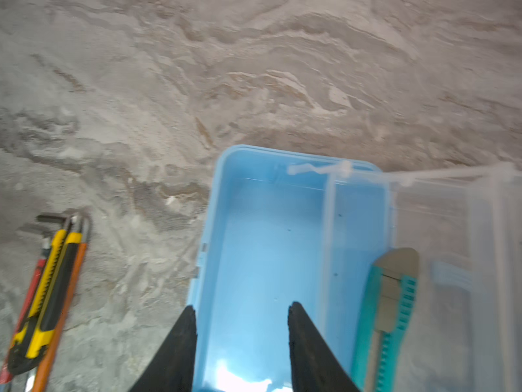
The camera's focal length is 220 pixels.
If a portrait-mode effect kept the foreground crisp and blurred the background, which of the teal utility knife at (387,315) or the yellow utility knife at (48,298) would end up sharper? the teal utility knife
To shrink the gap between the teal utility knife at (387,315) and the yellow utility knife at (48,298), which way in the picture should the teal utility knife at (387,315) be slid, left or right? left
The arm sets a ruler down so it separates the teal utility knife at (387,315) from the yellow utility knife at (48,298). Which side of the ruler is the yellow utility knife at (48,298) on in the image, left or right? left
